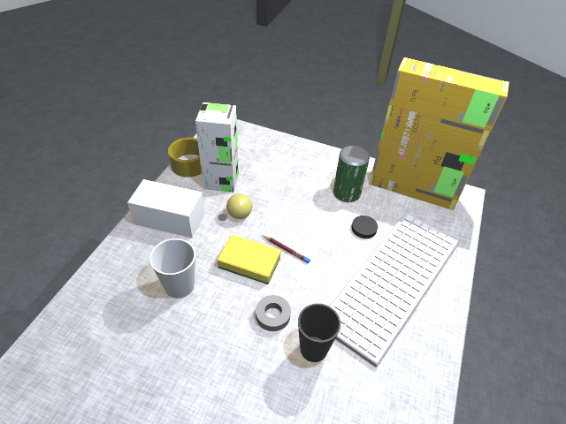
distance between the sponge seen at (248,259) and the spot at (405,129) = 426 millimeters
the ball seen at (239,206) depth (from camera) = 969 millimeters
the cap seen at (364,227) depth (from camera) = 992 millimeters
